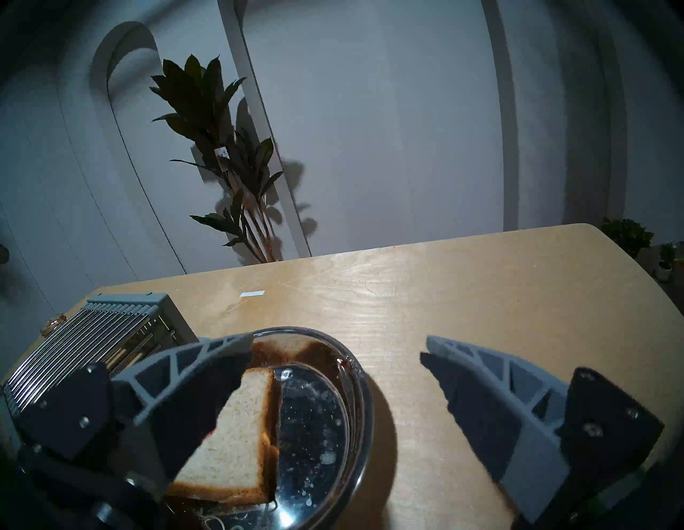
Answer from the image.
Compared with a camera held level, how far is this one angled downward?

approximately 28 degrees

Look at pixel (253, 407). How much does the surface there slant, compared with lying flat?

approximately 9 degrees

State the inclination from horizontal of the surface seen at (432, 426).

approximately 0 degrees

